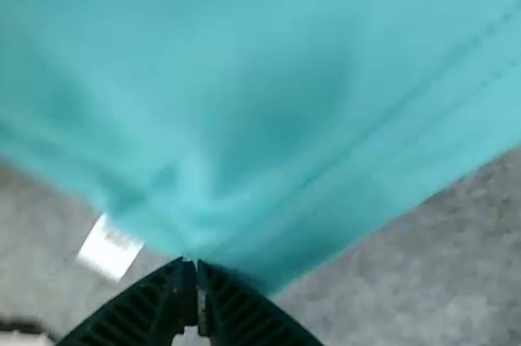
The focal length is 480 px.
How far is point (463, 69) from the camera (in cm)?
10.6
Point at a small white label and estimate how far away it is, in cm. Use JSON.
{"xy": [110, 251], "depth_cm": 18.1}
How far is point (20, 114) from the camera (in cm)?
14.3
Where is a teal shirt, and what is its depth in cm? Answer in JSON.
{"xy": [254, 113], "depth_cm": 12.2}
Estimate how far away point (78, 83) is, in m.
0.129
